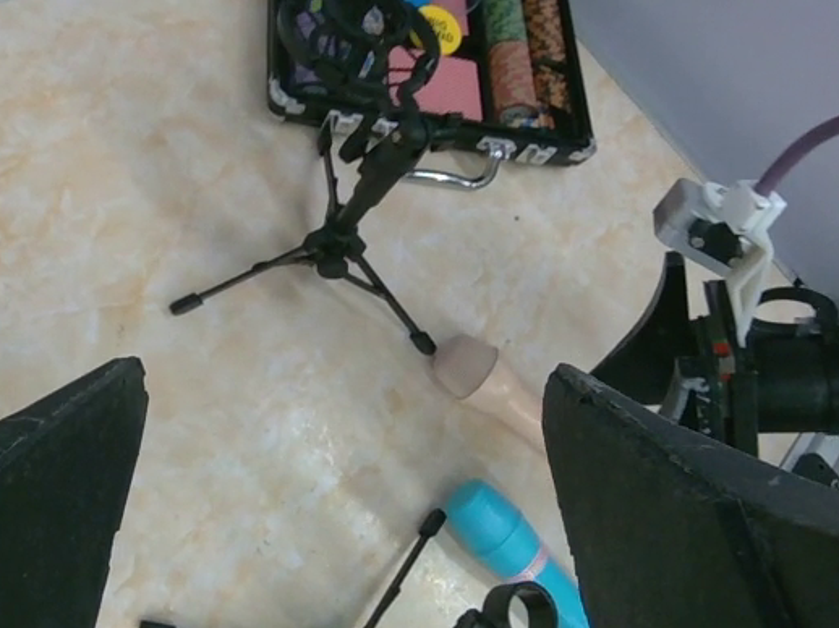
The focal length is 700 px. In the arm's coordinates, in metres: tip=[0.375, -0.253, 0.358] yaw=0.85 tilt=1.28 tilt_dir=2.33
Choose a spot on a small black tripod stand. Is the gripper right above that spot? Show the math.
Small black tripod stand: pixel (332, 246)
Spot straight below the gripper: (182, 516)
Offset right in the picture ≈ 0.081 m
Offset up in the picture ≈ 0.173 m
Picture right, in the arm's axes = (cos(yaw), sin(yaw)) = (cos(0.85), sin(0.85)) = (0.660, 0.751)
Picture up, in the arm's axes = (-sin(yaw), cos(yaw)) = (-0.751, 0.660)
Move = offset right × picture right + offset up × picture up = 0.081 × (0.660, 0.751) + 0.173 × (-0.751, 0.660) = (-0.076, 0.175) m
New position = tip + move = (0.375, -0.253) + (-0.076, 0.175) = (0.299, -0.078) m
Length of the move = √((-0.076)² + 0.175²) = 0.191 m
Lined up (within 0.02 m)? 0.191 ≥ 0.02, so no
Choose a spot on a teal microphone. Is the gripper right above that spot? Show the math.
Teal microphone: pixel (489, 526)
Spot straight below the gripper: (182, 516)
Offset right in the picture ≈ 0.203 m
Offset up in the picture ≈ -0.004 m
Picture right, in the arm's axes = (cos(yaw), sin(yaw)) = (cos(0.85), sin(0.85)) = (0.660, 0.751)
Picture up, in the arm's axes = (-sin(yaw), cos(yaw)) = (-0.751, 0.660)
Move = offset right × picture right + offset up × picture up = 0.203 × (0.660, 0.751) + (-0.004) × (-0.751, 0.660) = (0.137, 0.150) m
New position = tip + move = (0.375, -0.253) + (0.137, 0.150) = (0.512, -0.103) m
Length of the move = √(0.137² + 0.150²) = 0.203 m
Lined up (within 0.02 m)? 0.203 ≥ 0.02, so no
